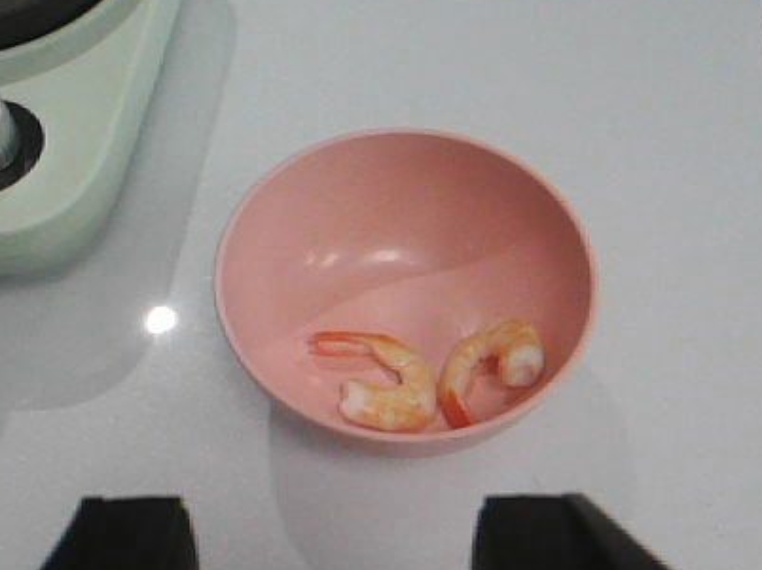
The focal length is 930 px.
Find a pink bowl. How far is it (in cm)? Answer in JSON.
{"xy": [421, 237], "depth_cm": 37.9}
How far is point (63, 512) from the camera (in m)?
0.341
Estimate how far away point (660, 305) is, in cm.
38.0
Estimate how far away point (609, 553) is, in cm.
9.3
